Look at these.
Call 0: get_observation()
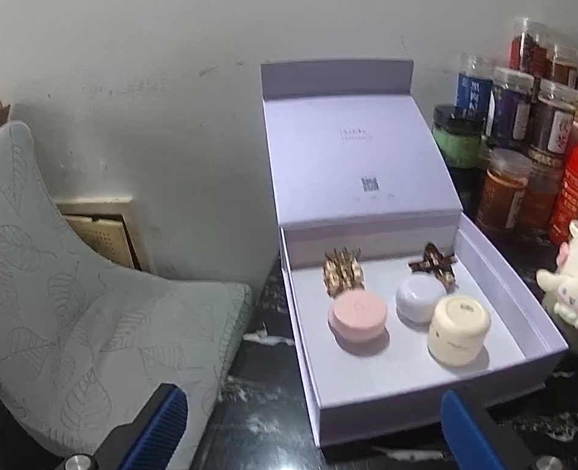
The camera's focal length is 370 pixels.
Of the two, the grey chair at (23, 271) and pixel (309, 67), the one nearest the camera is pixel (309, 67).
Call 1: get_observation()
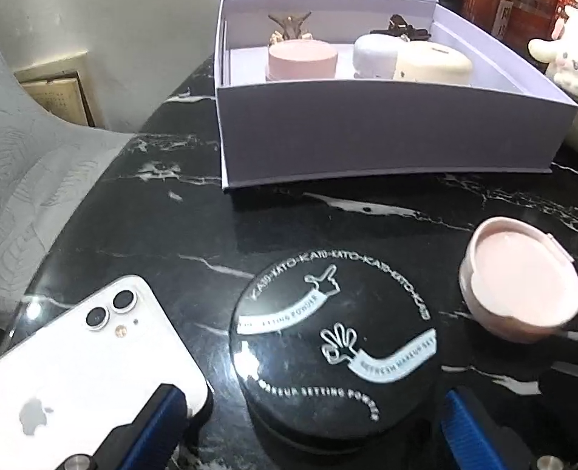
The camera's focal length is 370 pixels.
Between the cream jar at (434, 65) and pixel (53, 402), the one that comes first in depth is pixel (53, 402).
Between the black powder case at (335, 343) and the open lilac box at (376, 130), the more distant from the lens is the open lilac box.
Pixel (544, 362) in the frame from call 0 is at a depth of 9.6 in.
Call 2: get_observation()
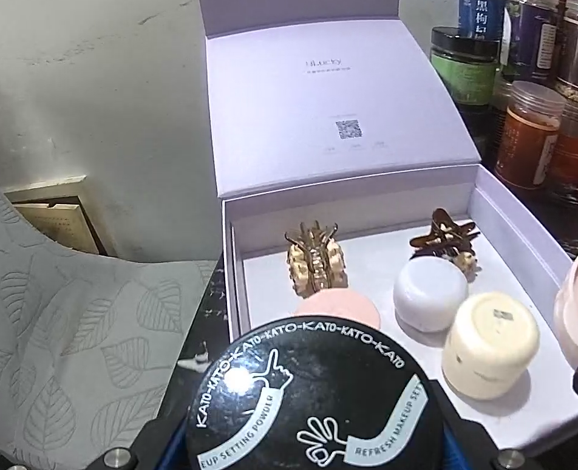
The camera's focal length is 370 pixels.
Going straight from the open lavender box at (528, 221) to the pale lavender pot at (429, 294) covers 4.3 in.
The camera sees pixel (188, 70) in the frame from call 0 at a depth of 25.2 in.
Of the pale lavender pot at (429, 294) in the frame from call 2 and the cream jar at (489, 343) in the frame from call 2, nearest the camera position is the cream jar.
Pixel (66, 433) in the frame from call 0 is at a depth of 20.2 in.
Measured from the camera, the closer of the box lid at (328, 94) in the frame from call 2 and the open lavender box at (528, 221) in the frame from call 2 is the open lavender box.
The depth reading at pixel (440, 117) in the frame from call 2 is 12.2 in.
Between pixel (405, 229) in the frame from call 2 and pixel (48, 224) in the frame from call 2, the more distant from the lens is pixel (48, 224) in the frame from call 2.
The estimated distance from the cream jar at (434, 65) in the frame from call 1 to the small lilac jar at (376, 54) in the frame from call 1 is 2.4 in.
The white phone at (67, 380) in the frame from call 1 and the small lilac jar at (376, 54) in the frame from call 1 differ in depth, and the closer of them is the white phone.
